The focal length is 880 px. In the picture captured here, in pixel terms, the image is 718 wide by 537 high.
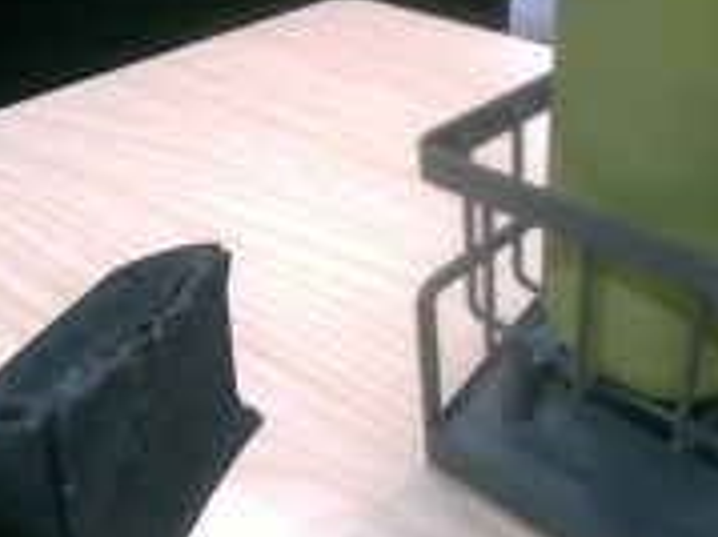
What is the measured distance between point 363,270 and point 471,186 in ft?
0.504

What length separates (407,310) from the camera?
1.054 feet

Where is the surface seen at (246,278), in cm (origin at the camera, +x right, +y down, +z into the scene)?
(-4.2, 0.4, 34.8)

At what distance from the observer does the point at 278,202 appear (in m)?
0.395

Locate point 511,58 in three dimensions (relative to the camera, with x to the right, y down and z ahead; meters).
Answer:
(0.093, -0.128, 0.519)

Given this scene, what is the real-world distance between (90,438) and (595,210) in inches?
4.93

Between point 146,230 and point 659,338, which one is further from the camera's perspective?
point 146,230

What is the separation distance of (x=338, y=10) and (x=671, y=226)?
479 mm

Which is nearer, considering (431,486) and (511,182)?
(511,182)

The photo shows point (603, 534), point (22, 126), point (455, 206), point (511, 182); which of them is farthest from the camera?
point (22, 126)

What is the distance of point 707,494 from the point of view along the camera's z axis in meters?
0.215

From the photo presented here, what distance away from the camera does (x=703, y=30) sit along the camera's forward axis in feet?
0.480

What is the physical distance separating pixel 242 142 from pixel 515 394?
9.86 inches

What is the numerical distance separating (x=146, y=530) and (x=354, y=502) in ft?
0.574

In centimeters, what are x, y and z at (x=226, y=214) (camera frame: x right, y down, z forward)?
(-5.6, -2.4, 38.9)

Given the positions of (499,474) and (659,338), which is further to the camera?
(499,474)

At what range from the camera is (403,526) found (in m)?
0.242

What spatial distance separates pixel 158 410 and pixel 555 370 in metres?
0.186

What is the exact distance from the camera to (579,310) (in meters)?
0.194

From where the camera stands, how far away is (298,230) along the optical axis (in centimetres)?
37.4

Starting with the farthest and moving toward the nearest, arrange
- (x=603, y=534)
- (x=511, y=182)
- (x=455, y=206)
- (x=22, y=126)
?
(x=22, y=126)
(x=455, y=206)
(x=603, y=534)
(x=511, y=182)

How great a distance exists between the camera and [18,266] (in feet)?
1.209

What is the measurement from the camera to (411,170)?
16.11 inches
